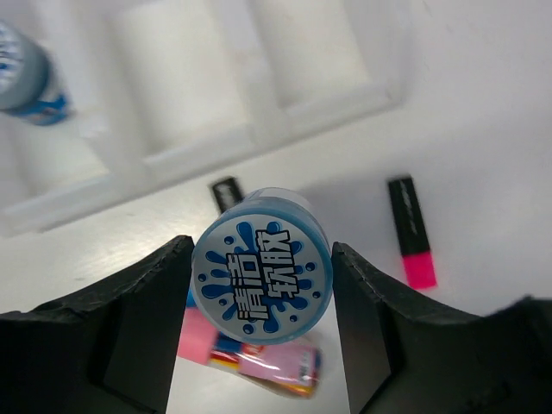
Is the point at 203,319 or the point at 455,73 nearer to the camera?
the point at 203,319

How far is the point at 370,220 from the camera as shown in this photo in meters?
0.317

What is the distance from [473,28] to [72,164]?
1.311ft

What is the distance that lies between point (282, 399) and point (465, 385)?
0.307 meters

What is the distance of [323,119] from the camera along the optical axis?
11.14 inches

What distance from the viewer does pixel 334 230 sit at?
0.316 meters

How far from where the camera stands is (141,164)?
26.6 centimetres

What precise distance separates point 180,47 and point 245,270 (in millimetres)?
258

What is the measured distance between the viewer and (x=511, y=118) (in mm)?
319

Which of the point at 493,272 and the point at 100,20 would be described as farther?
the point at 493,272

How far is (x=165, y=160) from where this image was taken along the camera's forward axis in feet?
0.884

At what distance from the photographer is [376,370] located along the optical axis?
0.082 meters

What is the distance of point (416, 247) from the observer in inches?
11.94

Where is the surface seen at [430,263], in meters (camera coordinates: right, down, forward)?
(0.141, 0.048, 0.306)

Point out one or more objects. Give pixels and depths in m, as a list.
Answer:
- round blue-white patterned disc (264, 263): 0.142 m
- white three-compartment tray (260, 137): 0.278 m

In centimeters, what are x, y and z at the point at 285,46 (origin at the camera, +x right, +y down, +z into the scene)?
(0.8, -15.3, 31.5)

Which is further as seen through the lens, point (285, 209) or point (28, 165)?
point (28, 165)

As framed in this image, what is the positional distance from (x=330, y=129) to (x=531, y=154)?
0.194 m
